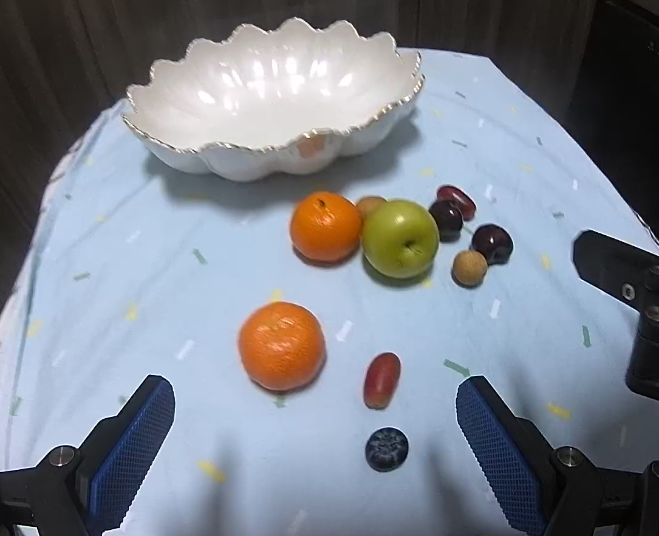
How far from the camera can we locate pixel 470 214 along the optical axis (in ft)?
0.863

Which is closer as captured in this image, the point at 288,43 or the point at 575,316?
the point at 575,316

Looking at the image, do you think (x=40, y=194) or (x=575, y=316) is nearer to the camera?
(x=575, y=316)

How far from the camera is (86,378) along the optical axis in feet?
0.631

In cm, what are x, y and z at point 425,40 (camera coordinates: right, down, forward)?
(18.6, -43.3, 60.0)

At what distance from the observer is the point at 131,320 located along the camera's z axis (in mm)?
220

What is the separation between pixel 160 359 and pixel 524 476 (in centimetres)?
20.0

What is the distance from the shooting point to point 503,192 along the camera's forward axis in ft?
0.924

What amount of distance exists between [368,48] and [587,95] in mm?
609

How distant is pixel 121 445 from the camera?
7.1 centimetres

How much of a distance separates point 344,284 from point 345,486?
4.79 inches

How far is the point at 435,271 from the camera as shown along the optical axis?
0.237 metres

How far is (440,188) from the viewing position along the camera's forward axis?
10.73 inches

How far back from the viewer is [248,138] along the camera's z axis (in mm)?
337

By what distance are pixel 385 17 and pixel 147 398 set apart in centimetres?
69.1

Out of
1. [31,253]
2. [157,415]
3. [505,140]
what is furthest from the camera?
[505,140]

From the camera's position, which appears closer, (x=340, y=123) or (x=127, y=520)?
(x=127, y=520)

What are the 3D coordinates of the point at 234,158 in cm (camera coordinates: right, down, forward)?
(-6.3, -7.3, 23.6)

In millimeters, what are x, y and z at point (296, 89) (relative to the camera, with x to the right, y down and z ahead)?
(-37, -206, 396)

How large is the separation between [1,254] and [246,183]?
76.5 cm

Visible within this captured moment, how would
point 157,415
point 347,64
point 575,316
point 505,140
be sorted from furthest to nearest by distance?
point 347,64 → point 505,140 → point 575,316 → point 157,415

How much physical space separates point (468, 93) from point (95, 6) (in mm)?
602

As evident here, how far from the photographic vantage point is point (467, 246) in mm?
251
